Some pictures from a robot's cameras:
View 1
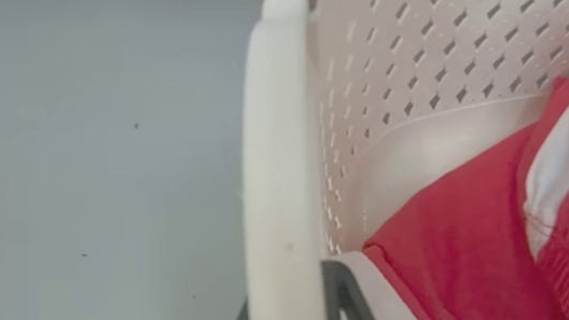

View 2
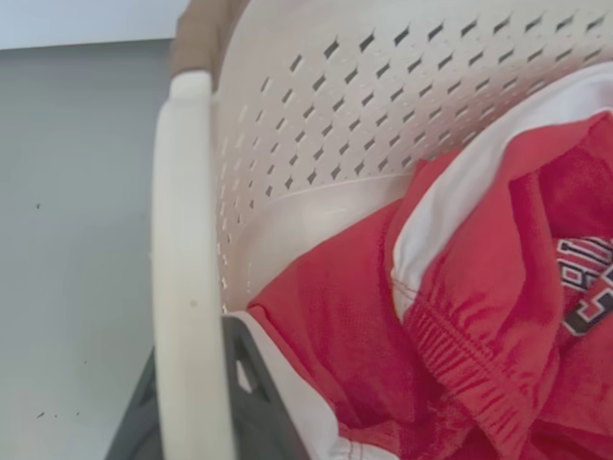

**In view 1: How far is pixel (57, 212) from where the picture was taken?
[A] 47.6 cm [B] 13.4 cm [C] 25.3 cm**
[C] 25.3 cm

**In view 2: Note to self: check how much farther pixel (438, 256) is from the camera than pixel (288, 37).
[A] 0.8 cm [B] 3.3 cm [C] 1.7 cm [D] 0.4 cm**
[B] 3.3 cm

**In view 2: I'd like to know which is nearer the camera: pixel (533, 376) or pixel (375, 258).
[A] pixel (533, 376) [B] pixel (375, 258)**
[A] pixel (533, 376)

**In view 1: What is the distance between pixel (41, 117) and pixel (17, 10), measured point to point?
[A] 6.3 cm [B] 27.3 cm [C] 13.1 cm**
[A] 6.3 cm

